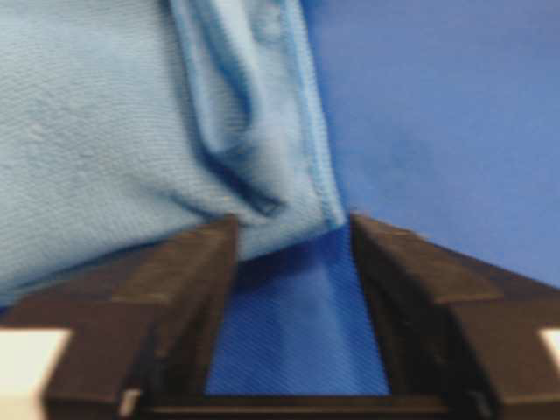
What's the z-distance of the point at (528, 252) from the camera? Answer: Roughly 0.183 metres
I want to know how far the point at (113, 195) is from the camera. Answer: Roughly 0.176 metres
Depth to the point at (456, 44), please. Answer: Roughly 0.204 metres
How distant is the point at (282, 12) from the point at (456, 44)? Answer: Roughly 0.066 metres
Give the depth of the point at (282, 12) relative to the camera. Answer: Roughly 0.192 metres
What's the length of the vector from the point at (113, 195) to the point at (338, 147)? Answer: Roughly 0.077 metres
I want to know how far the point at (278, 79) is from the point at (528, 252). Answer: Roughly 0.100 metres
